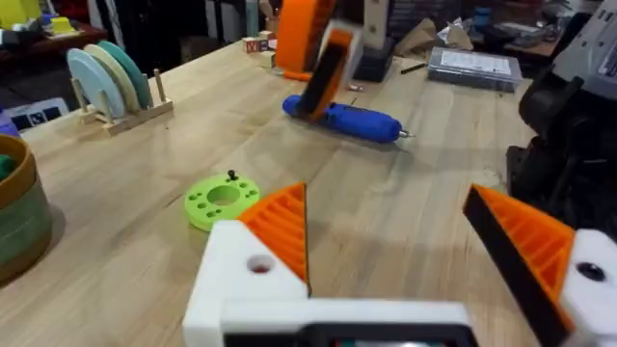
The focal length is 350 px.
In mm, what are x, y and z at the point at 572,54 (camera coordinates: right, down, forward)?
(253, -117, 334)

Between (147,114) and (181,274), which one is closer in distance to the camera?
(181,274)

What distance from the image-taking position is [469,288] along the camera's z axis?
1.125 feet

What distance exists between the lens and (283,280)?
5.96 inches

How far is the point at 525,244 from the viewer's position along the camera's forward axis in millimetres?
133

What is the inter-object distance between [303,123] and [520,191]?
1.109 feet

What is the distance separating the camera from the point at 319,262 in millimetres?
361

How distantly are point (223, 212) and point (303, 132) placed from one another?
0.24 m

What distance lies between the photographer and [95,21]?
92.45 inches

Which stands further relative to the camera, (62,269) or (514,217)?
(62,269)

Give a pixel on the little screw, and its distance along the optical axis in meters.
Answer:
[231, 175], 0.434 meters

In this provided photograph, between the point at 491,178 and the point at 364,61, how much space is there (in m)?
0.38

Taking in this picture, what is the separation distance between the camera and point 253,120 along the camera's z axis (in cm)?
60.9

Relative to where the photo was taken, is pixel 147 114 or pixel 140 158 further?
pixel 147 114

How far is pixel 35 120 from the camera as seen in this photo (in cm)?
133.5

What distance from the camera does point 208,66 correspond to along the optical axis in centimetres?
82.7

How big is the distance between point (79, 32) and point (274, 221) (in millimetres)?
1562

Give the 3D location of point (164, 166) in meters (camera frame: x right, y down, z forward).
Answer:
(-0.196, -0.015, 0.487)
